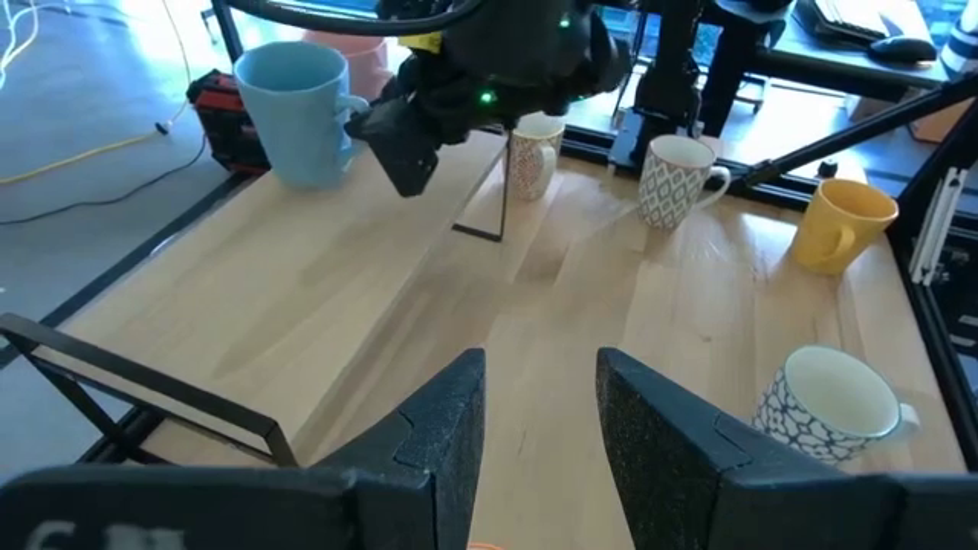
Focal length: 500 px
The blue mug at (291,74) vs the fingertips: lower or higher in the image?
higher

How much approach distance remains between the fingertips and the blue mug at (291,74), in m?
0.377 meters

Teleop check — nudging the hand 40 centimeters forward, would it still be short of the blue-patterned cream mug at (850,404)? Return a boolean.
false

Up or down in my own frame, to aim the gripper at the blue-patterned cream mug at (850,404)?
down

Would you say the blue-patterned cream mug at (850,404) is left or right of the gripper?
right

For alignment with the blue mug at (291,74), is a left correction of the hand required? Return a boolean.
true

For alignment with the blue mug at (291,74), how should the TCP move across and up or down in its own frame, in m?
left by 0.192 meters; up by 0.079 meters

